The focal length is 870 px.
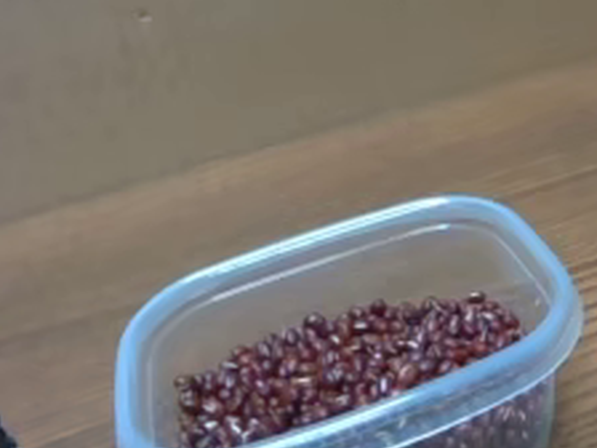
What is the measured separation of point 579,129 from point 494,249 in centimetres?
22.8

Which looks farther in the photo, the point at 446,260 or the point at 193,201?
the point at 193,201

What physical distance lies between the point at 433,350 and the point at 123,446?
11.3 centimetres

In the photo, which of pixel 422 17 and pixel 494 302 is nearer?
pixel 494 302

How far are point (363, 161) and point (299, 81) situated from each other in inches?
3.40

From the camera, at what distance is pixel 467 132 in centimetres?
56.8

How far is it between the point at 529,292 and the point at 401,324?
55mm

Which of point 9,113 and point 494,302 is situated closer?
point 494,302

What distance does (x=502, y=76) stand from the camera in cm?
63.5

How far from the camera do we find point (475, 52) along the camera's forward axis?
0.626 metres

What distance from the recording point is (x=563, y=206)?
460 mm

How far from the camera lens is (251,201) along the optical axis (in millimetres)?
565

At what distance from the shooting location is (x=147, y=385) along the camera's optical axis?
1.047 feet

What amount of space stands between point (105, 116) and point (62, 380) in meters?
0.220

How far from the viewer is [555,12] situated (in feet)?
2.033

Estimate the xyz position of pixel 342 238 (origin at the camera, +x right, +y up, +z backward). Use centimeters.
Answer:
(1.9, -0.5, -35.8)

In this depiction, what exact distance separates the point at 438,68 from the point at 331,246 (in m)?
0.310

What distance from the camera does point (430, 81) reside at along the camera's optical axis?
63.1 cm

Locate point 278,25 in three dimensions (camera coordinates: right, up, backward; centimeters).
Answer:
(-1.2, 13.7, -59.9)

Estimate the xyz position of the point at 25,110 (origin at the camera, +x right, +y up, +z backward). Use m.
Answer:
(-0.177, 0.077, -0.606)

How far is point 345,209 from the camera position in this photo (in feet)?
1.713
